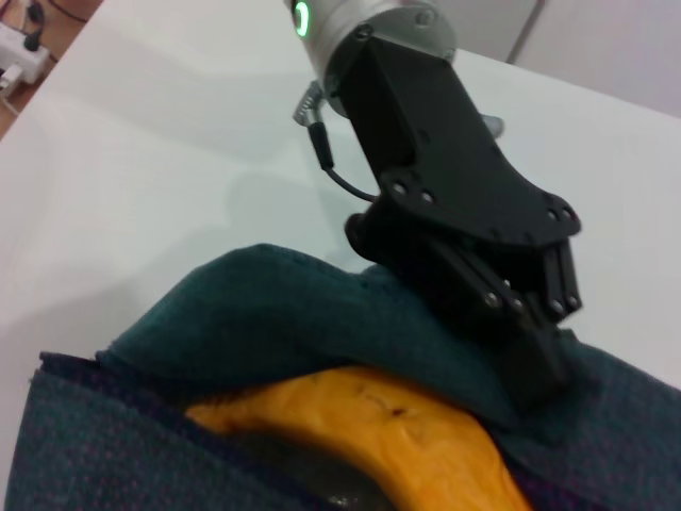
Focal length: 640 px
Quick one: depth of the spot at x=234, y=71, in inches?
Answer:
21.9
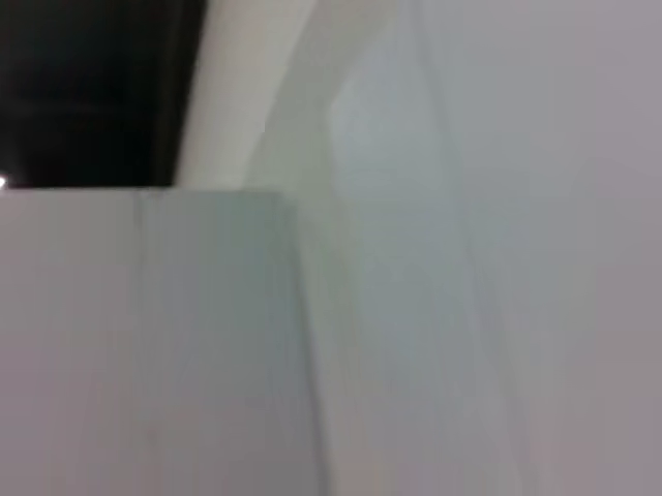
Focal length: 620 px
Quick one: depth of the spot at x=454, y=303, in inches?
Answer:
30.2
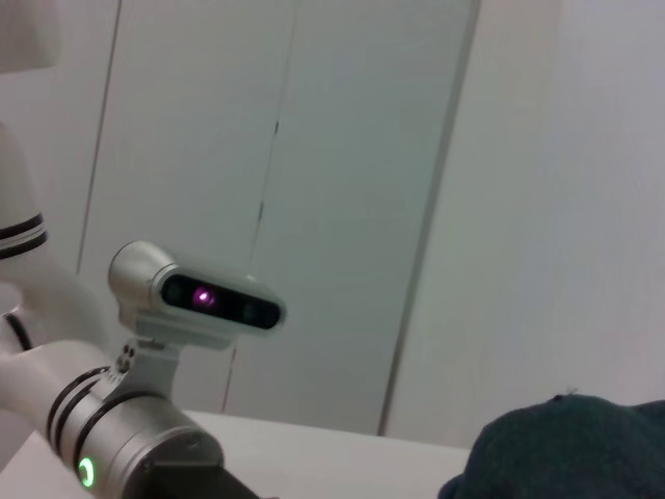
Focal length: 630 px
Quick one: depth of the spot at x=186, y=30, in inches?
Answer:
47.0
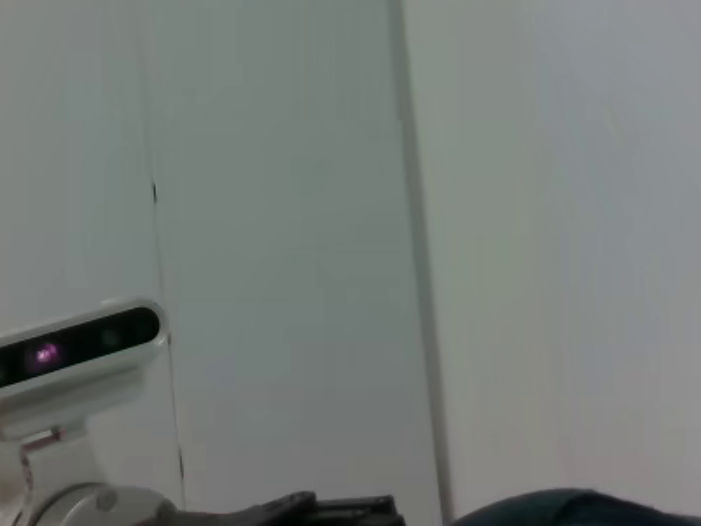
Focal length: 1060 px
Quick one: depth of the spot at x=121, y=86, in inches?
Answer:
52.0
